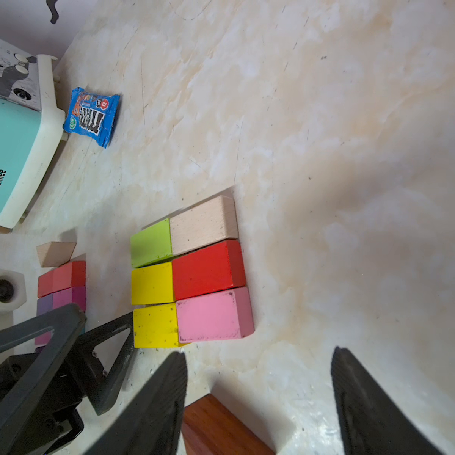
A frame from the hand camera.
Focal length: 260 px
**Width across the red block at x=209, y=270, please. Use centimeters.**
3.0 cm.

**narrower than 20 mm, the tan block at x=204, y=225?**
No.

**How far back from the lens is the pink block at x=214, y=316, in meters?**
0.176 m.

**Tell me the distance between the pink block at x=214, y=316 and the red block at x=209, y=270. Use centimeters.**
3.0 cm.

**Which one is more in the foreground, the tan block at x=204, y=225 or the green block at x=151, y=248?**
The tan block.

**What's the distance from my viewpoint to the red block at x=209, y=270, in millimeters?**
184 mm.

